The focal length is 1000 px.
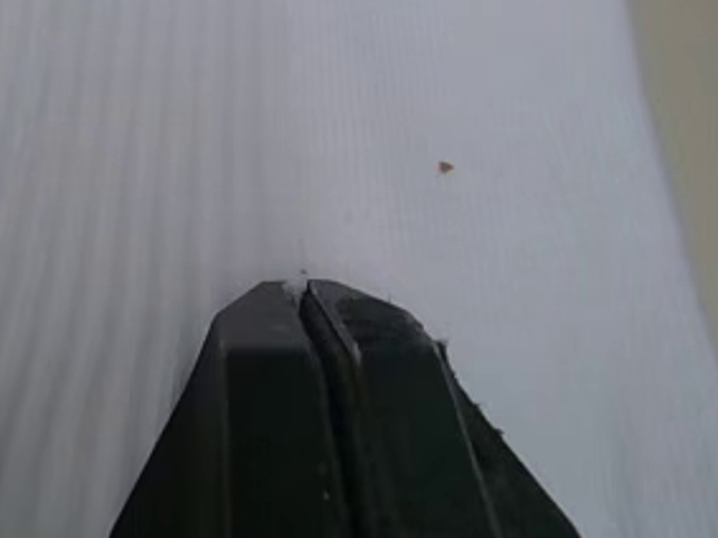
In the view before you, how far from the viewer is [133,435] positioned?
0.290 feet

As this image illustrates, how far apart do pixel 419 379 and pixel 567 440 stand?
0.030 metres

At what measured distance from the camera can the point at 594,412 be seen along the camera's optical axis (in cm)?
10.0

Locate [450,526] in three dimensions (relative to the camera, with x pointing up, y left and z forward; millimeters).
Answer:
(-16, -5, 63)

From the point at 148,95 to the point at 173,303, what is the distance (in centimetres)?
2.6

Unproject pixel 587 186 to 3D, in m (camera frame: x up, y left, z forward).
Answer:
(0.009, -0.025, 0.113)

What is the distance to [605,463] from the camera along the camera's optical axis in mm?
97

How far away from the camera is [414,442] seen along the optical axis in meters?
0.067

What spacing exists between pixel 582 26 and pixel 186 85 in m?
0.049

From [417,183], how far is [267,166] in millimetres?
16

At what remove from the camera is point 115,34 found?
0.366ft

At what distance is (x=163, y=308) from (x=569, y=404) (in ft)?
0.131

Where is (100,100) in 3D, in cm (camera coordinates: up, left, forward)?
(1.9, 2.9, 10.7)

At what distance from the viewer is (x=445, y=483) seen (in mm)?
65

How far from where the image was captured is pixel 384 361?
7.3 centimetres

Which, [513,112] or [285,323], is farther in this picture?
[513,112]

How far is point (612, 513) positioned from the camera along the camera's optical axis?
95 mm

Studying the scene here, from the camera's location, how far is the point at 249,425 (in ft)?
0.221

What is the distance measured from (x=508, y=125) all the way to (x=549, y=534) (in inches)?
2.31
